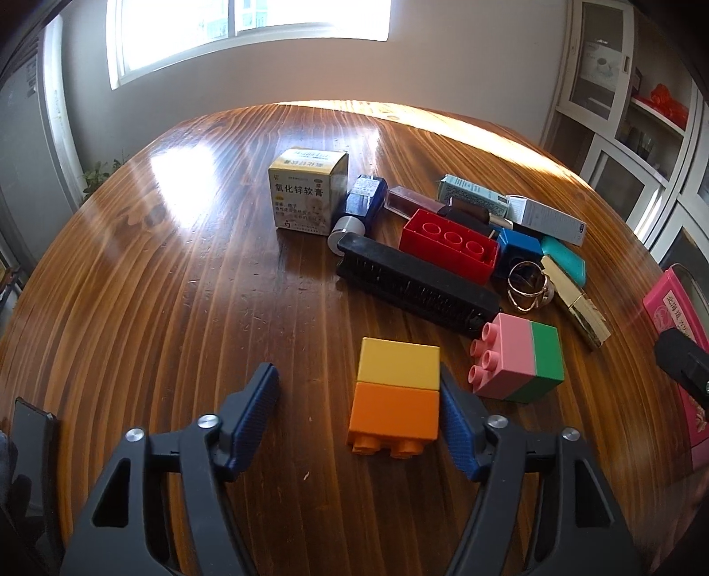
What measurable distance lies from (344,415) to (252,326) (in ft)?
0.225

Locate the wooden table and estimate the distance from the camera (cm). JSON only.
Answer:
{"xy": [177, 288], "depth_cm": 15.6}

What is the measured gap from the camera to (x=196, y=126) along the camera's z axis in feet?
1.453

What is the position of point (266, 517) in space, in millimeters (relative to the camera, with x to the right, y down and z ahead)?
(-35, 92, 81)

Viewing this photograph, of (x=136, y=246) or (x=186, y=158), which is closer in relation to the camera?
(x=136, y=246)

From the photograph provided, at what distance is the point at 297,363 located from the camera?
5.12 inches

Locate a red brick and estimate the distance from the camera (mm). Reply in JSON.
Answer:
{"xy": [448, 246], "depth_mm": 166}

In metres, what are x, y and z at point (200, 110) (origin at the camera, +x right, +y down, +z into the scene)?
(-0.687, -0.845, 0.886)

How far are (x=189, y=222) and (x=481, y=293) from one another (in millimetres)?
231

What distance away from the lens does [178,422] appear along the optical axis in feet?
0.339

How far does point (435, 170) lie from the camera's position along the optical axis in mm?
287

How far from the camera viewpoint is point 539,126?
1.004 metres

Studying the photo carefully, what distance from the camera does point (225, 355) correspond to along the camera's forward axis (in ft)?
0.425

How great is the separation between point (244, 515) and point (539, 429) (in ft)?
0.492

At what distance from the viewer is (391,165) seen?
284mm

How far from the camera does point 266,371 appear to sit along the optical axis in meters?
0.107

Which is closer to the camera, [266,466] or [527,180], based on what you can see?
[266,466]

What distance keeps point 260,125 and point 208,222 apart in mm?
313

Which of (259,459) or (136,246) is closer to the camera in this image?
(259,459)
